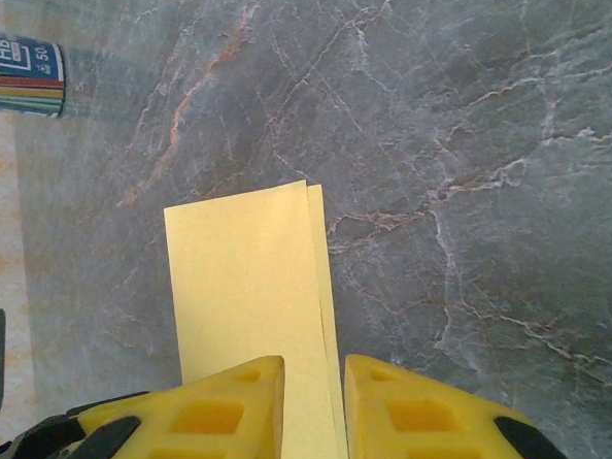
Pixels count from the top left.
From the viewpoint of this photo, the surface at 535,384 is ten centimetres away.
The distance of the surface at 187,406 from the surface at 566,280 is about eight centimetres.
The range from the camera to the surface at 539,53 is nine centimetres.
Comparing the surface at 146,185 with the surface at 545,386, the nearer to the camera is the surface at 545,386.
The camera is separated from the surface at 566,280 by nine centimetres.
